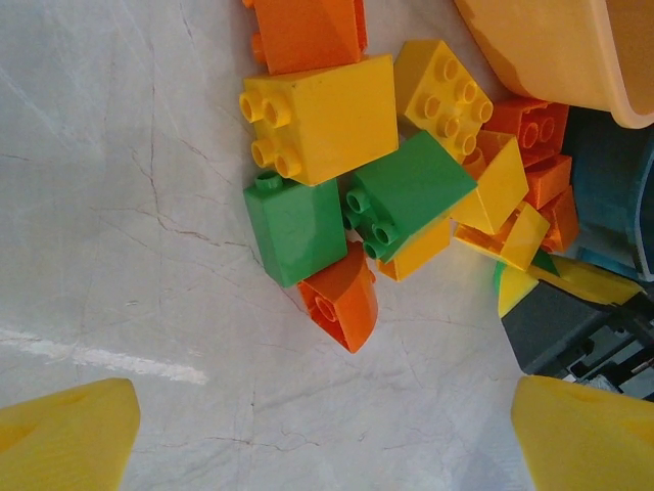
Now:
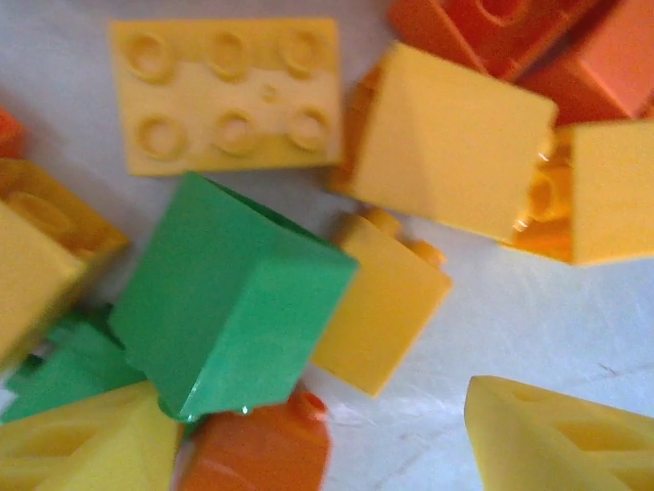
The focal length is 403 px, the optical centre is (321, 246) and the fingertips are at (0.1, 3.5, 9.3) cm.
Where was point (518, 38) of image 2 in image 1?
[525, 155]
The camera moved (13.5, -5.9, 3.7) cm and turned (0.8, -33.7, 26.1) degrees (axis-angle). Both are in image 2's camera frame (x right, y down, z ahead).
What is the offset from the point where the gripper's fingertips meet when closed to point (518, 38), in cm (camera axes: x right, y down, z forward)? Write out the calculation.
In image 1: (525, 155)
Lens distortion: small
Corrected for the turn = (525, 155) rotated by (-0.8, 33.7, -26.1) degrees = (873, -112)
Parallax in x = 873 - 518 = 355 px
Pixels from centre = 873 - 321 = 552 px
Depth = (focal length * move right - pixels from centre * move ahead) / parallax = (403 * 13.5 - 552 * 3.7) / 355 = (5440.5 - 2042.4) / 355 = 3398.1 / 355 = 9.6 cm
Right of the camera = (x - centre x) * depth / focal length = (518 - 321) * 9.6 / 403 = 4.7 cm
Down from the camera = (y - centre y) * depth / focal length = (38 - 246) * 9.6 / 403 = -5.0 cm
From the fingertips = (right, down, depth) - fingertips = (4.7, -5.0, 9.6) - (0.1, 3.5, 9.3) = (4.6, -8.5, 0.3) cm
Would closing now pinch that exact spot? no
